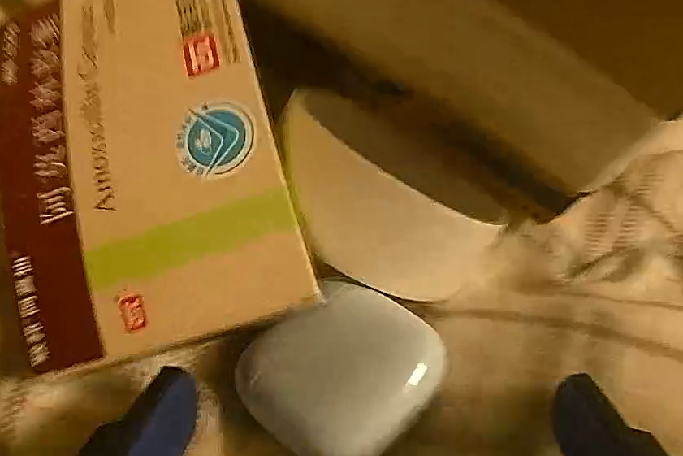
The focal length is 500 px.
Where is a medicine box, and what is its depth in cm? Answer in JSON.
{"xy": [151, 155], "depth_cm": 10.2}
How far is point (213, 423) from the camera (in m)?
0.125
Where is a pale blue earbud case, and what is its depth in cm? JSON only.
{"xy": [344, 375], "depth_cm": 12.0}
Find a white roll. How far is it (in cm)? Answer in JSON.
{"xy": [378, 197], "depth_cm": 12.6}
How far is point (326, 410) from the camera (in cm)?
11.6
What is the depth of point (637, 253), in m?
0.188
